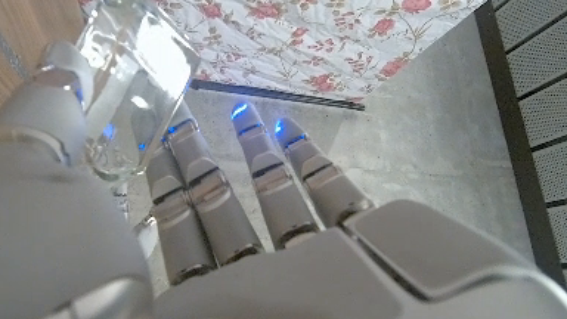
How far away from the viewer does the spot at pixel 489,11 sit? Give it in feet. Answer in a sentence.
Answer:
In camera coordinates, the spot at pixel 489,11 has a depth of 5.3 feet.
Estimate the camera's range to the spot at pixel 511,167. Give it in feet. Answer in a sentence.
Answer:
Relative to the camera, the spot at pixel 511,167 sits at a depth of 4.8 feet.
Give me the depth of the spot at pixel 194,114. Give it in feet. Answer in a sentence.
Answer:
Relative to the camera, the spot at pixel 194,114 sits at a depth of 3.3 feet.
